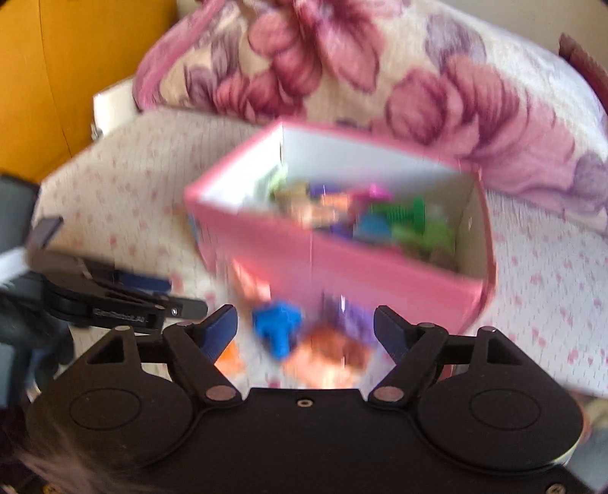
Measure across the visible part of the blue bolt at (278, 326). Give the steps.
Physical size ~ 4.5 cm
Edge pixels: (262, 339), (300, 311)
Size in pixels = sqrt((300 - 262)**2 + (339 - 311)**2) = 47 px
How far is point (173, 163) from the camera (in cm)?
49.9
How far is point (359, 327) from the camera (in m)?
0.239
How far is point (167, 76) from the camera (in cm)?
62.8
